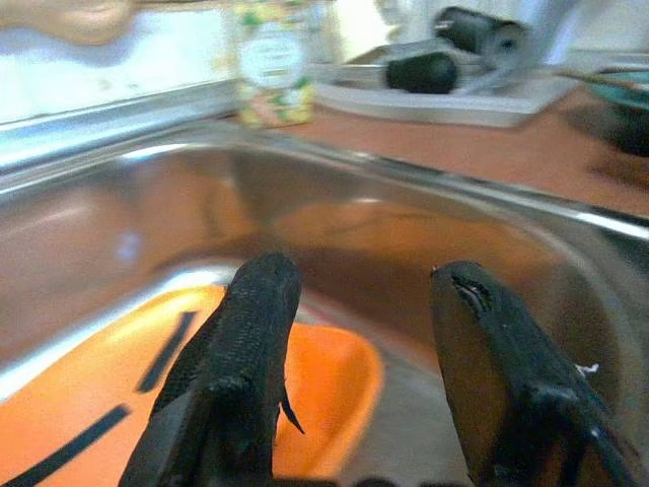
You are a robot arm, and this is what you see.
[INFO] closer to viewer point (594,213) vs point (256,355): Point (256,355)
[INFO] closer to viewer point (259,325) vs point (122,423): Point (259,325)
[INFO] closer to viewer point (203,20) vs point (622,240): Point (622,240)
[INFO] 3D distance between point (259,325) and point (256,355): 0.3 inches
